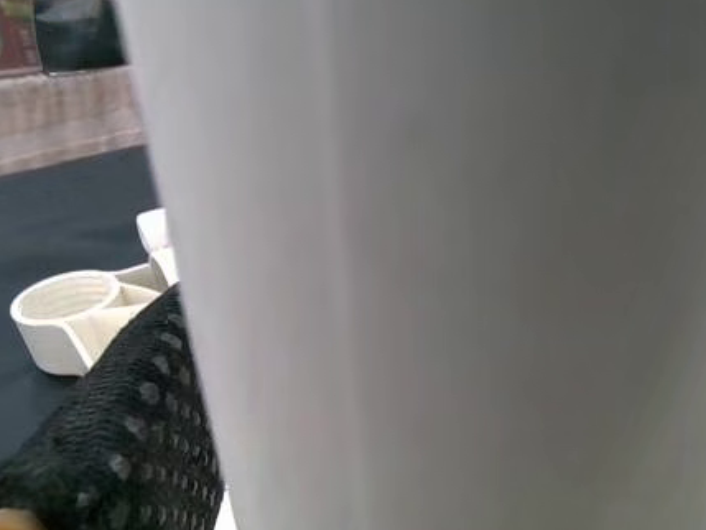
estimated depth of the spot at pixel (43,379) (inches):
15
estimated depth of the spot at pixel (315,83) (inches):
2
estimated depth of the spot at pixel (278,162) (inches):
2
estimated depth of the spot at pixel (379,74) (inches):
2
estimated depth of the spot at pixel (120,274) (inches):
16
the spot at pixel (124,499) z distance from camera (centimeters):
6
